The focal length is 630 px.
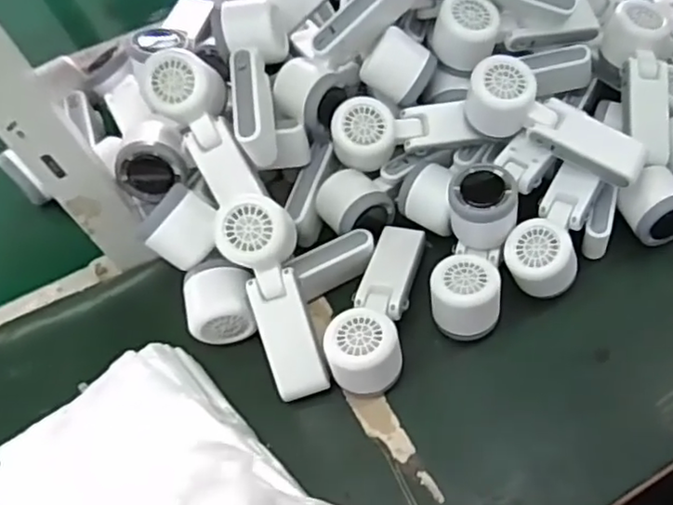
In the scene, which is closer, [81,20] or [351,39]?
[351,39]

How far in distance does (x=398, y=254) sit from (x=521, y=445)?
0.650ft

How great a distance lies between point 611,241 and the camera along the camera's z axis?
0.540m

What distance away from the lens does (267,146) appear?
0.583 meters

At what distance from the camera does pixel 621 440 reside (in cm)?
45.3

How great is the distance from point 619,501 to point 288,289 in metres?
0.308

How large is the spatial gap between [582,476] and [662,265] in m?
0.213

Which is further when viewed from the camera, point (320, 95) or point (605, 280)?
point (320, 95)

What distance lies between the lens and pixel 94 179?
0.573m

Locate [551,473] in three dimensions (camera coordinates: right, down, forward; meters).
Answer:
(0.167, 0.172, 0.452)

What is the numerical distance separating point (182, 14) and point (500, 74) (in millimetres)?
396

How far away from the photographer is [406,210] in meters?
0.581

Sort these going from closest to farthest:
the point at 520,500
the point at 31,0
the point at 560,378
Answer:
the point at 520,500, the point at 560,378, the point at 31,0

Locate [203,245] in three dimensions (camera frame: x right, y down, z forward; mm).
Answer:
(-105, -4, 564)

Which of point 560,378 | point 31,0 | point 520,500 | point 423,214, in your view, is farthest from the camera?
point 31,0

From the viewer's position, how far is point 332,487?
487 mm

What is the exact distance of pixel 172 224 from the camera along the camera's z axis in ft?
1.835

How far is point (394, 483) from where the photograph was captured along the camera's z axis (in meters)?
0.471

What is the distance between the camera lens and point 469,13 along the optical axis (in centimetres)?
56.9

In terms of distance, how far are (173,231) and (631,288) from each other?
1.304 feet

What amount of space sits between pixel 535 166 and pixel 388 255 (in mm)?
153

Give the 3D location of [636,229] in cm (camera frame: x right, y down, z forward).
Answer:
(27.4, -2.2, 53.2)
